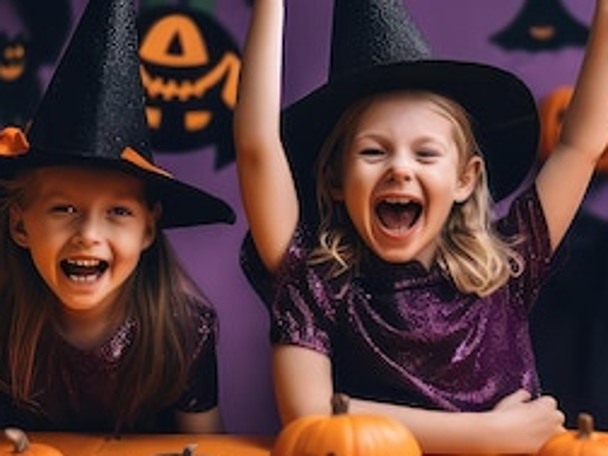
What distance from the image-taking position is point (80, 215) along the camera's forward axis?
104 inches

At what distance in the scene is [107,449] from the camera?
8.18 ft

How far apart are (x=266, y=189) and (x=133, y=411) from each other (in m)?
0.51

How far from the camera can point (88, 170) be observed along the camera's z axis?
8.72 ft

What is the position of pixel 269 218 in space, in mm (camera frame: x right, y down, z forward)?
(-64, -18, 2599)

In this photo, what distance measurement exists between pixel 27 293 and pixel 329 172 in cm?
63

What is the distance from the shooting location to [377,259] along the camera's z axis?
2631mm

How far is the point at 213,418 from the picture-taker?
2821 mm

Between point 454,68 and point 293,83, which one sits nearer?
point 454,68

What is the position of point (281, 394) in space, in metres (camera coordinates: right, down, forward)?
(-0.04, 0.30, 2.55)

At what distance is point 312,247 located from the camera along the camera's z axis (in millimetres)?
2638

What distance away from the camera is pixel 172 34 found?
547cm

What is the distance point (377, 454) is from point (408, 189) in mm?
714

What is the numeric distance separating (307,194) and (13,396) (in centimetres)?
69

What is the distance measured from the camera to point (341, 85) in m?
2.63

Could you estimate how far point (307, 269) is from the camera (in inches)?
103

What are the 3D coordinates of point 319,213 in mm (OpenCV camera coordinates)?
(31, -28, 2716)

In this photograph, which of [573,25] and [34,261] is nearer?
[34,261]

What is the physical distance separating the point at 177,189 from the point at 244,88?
0.28 metres

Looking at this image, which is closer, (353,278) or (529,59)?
(353,278)

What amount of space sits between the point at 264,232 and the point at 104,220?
300 millimetres
